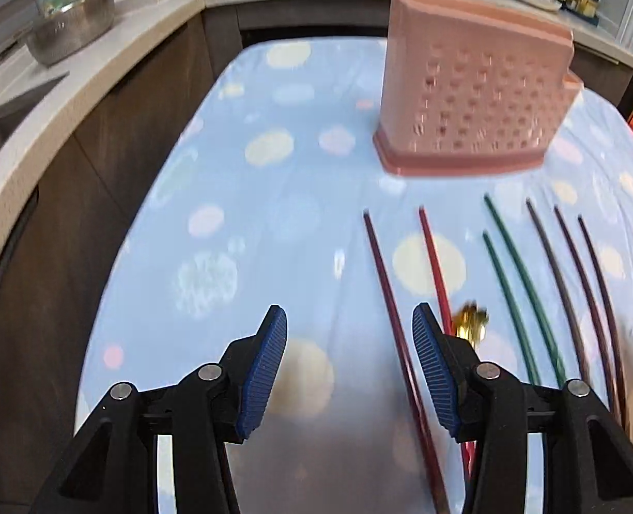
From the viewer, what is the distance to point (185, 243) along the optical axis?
0.233m

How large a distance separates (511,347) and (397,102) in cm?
19.4

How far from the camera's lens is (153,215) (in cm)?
24.8

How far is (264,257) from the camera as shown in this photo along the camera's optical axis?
224 millimetres

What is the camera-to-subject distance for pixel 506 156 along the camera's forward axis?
0.244 meters

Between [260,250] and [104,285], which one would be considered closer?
[260,250]

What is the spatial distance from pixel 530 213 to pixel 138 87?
0.618 m

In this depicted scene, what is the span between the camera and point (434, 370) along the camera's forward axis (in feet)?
0.309

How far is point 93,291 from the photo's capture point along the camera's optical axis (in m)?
0.413

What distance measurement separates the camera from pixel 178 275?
0.718 feet

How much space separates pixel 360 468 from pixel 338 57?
1.417 ft

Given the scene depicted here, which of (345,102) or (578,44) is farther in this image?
(578,44)

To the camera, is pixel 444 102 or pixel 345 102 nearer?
pixel 444 102

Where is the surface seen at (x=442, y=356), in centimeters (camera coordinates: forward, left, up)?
(8.7, -3.7, -3.1)

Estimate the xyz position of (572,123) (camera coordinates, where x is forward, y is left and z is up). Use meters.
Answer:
(0.308, -0.357, 0.180)

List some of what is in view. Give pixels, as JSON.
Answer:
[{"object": "metal bowl", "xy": [71, 27]}]

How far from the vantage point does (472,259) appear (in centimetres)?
21.5

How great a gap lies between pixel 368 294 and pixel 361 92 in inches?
9.62
